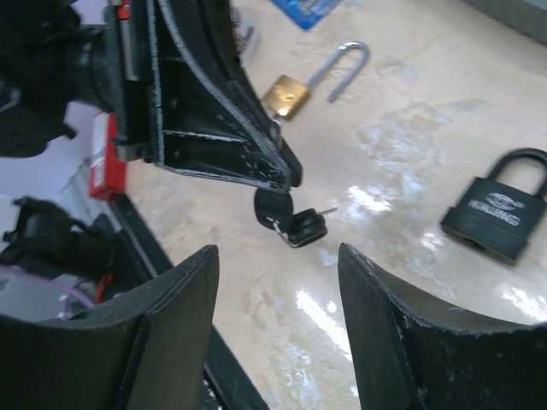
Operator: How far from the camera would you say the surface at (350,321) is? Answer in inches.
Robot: Maybe 4.7 in.
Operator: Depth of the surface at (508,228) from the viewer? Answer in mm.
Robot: It's about 230 mm away.
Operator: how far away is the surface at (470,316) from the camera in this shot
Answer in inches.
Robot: About 2.8 in.
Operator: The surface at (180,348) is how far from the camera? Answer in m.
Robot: 0.093 m from the camera.
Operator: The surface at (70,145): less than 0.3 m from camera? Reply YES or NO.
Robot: NO
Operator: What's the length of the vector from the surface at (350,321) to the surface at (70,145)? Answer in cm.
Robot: I get 73.4 cm.
